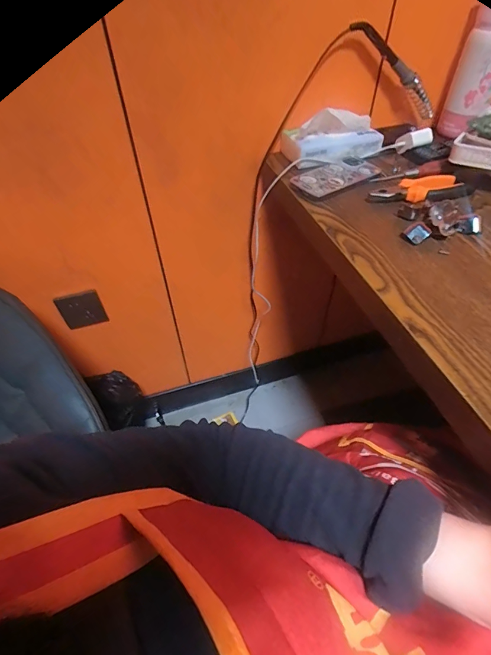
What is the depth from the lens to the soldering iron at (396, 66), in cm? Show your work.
Edge pixels: (356, 21), (432, 118)
True size parallel to the image plane ≈ 20.1 cm
Size in the image = sqrt((432 - 356)^2 + (118 - 21)^2) = 123 px
Focal length ≈ 360 px
Depth = focal length * true size / size in the image = 360 * 20.1 / 123 = 58.8 cm
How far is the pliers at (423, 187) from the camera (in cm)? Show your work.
Edge pixels: (367, 196), (465, 185)
True size parallel to the image plane ≈ 14.6 cm
Size in the image = sqrt((465 - 367)^2 + (196 - 185)^2) = 99 px
Depth = focal length * true size / size in the image = 360 * 14.6 / 99 = 53.1 cm
